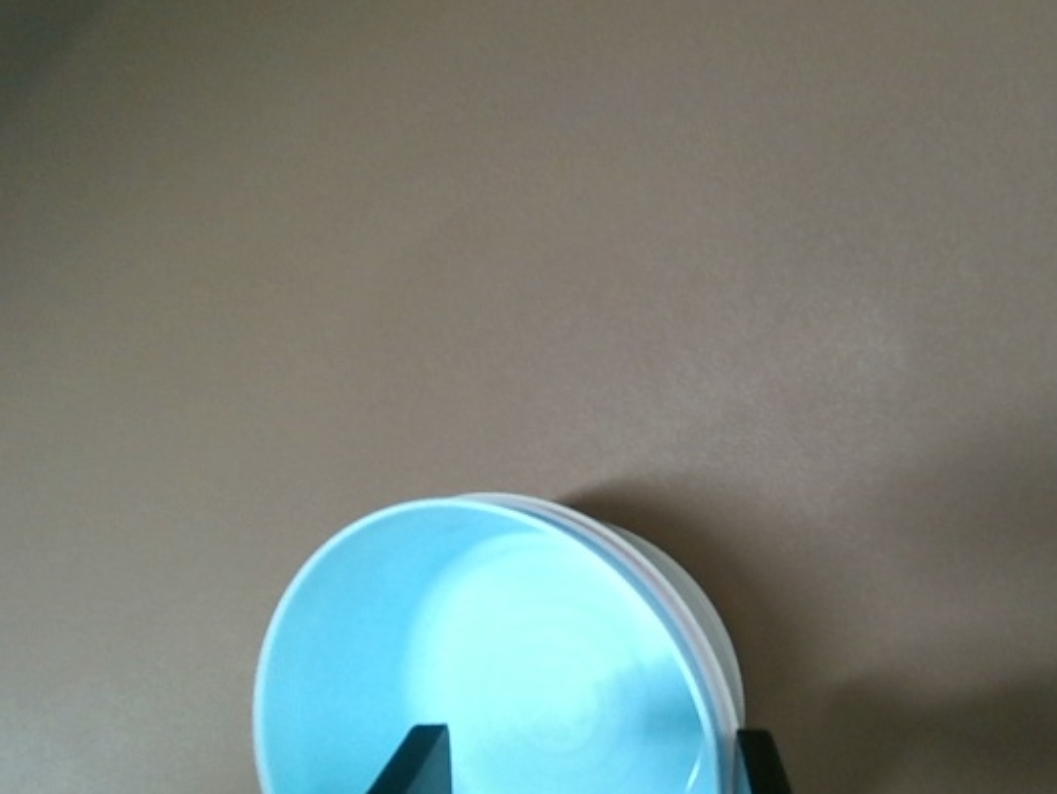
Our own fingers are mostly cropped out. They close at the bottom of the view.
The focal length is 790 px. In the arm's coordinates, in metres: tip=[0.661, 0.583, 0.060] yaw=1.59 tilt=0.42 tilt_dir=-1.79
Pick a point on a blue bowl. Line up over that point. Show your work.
Blue bowl: at (513, 620)
Spot straight below the gripper: (668, 708)
Offset right in the picture ≈ -0.044 m
Offset up in the picture ≈ 0.021 m
Picture right, in the arm's axes = (cos(yaw), sin(yaw)) = (cos(1.59), sin(1.59)) = (-0.019, 1.000)
Picture up, in the arm's axes = (-sin(yaw), cos(yaw)) = (-1.000, -0.019)
Move = offset right × picture right + offset up × picture up = -0.044 × (-0.019, 1.000) + 0.021 × (-1.000, -0.019) = (-0.020, -0.044) m
Goal = tip + move = (0.661, 0.583) + (-0.020, -0.044) = (0.641, 0.539) m
Distance to move = √((-0.020)² + (-0.044)²) = 0.048 m
Lined up before the move (within 0.02 m)? 0.048 ≥ 0.02, so no
